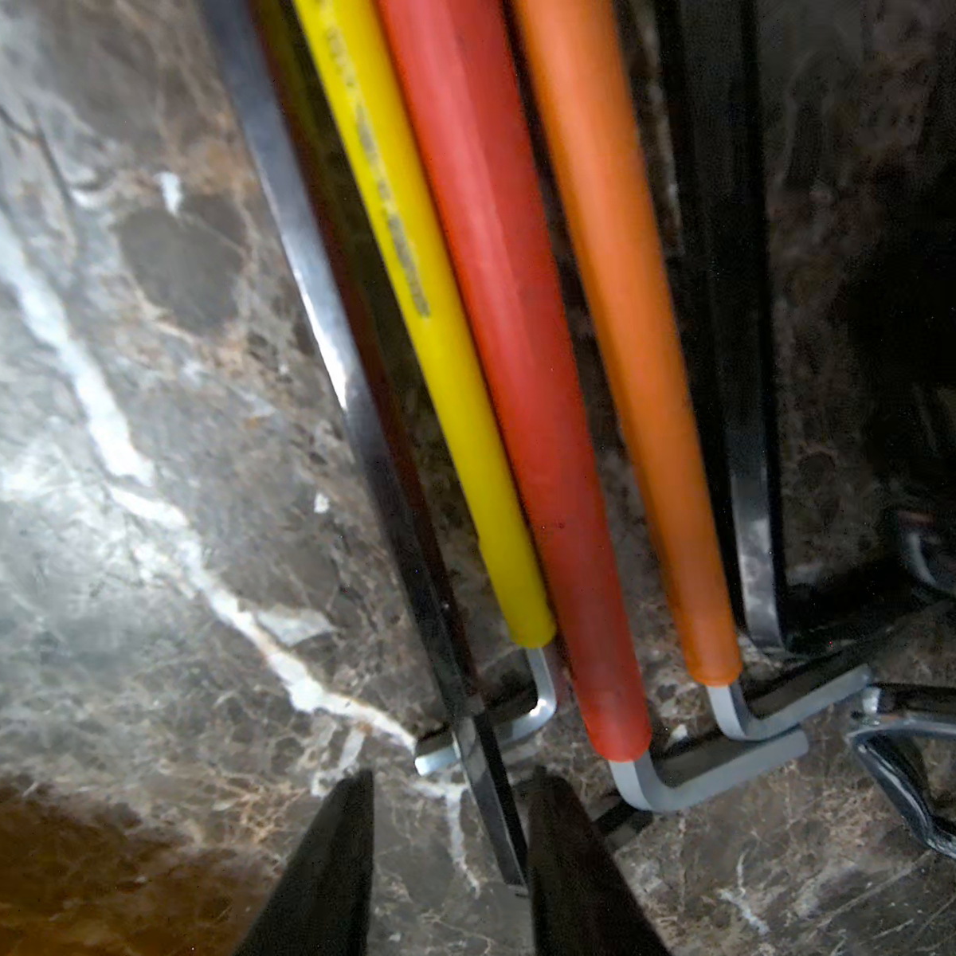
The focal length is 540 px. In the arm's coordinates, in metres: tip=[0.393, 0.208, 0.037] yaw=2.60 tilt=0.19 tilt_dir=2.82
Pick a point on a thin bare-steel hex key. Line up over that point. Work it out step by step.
Thin bare-steel hex key: pixel (348, 388)
Where the gripper would land: (428, 694)
Offset right in the image ≈ -0.012 m
Offset up in the image ≈ 0.065 m
Image right, in the arm's axes = (cos(yaw), sin(yaw)) = (cos(2.60), sin(2.60)) = (-0.857, 0.516)
Image up, in the arm's axes = (-sin(yaw), cos(yaw)) = (-0.516, -0.857)
Move = offset right × image right + offset up × image up = -0.012 × (-0.857, 0.516) + 0.065 × (-0.516, -0.857) = (-0.023, -0.062) m
Target = tip + move = (0.393, 0.208) + (-0.023, -0.062) = (0.370, 0.146) m
Distance to move = √((-0.023)² + (-0.062)²) = 0.066 m
Lined up to begin with (within 0.02 m)? 0.066 ≥ 0.02, so no
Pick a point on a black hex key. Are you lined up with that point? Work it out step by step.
Black hex key: pixel (722, 248)
Where the gripper would land: (428, 694)
Offset right in the image ≈ 0.044 m
Offset up in the image ≈ 0.082 m
Image right, in the arm's axes = (cos(yaw), sin(yaw)) = (cos(2.60), sin(2.60)) = (-0.857, 0.516)
Image up, in the arm's axes = (-sin(yaw), cos(yaw)) = (-0.516, -0.857)
Move = offset right × image right + offset up × image up = 0.044 × (-0.857, 0.516) + 0.082 × (-0.516, -0.857) = (-0.080, -0.048) m
Target = tip + move = (0.393, 0.208) + (-0.080, -0.048) = (0.313, 0.160) m
Distance to move = √((-0.080)² + (-0.048)²) = 0.093 m
Lined up (within 0.02 m)? 0.093 ≥ 0.02, so no
